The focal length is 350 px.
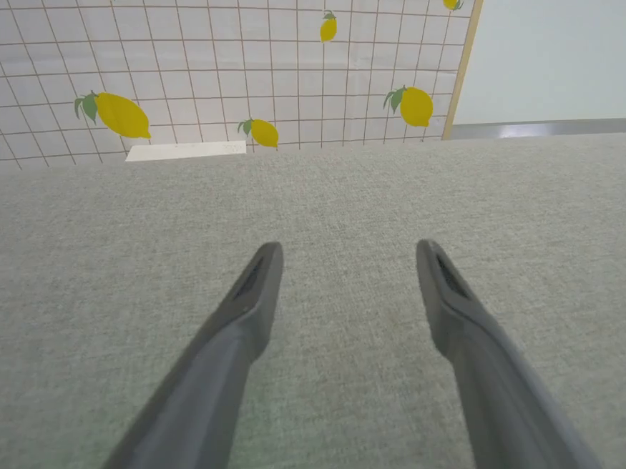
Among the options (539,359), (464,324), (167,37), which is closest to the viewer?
(464,324)

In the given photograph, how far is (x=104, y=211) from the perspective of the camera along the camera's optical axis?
0.219 metres

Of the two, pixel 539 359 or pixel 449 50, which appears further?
pixel 449 50

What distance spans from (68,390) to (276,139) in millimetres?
682

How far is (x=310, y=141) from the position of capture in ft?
2.524

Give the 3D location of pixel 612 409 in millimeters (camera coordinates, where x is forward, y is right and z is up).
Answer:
(99, 91, -54)

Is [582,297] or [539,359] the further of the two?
[582,297]

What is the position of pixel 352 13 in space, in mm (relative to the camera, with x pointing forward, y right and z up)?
(623, 71, 403)

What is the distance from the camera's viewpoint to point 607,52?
95.5cm

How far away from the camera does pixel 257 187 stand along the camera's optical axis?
0.789 ft

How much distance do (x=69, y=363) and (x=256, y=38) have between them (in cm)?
63.5

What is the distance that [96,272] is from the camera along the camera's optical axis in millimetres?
174

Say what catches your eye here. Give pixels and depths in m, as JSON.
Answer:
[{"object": "lemon curtain", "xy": [165, 68], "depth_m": 0.633}]

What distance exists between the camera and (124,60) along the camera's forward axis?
0.614 meters

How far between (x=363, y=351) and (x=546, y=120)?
4.150ft

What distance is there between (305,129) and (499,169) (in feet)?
1.801

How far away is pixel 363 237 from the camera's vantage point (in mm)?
190

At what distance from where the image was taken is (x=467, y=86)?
3.111 feet
